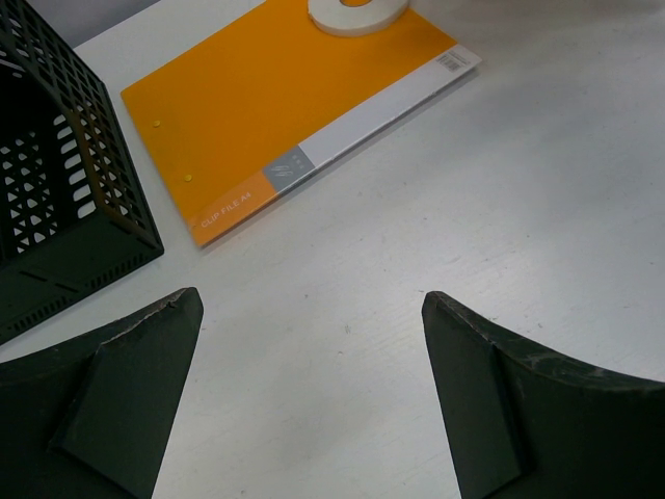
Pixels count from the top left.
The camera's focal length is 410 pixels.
Given the gripper's current pointing direction, how far ahead of the fingertips is the white tape roll in inches?
Answer:
approximately 15.1 inches
With respect to the gripper, is the white tape roll located on the left or on the right?
Answer:
right
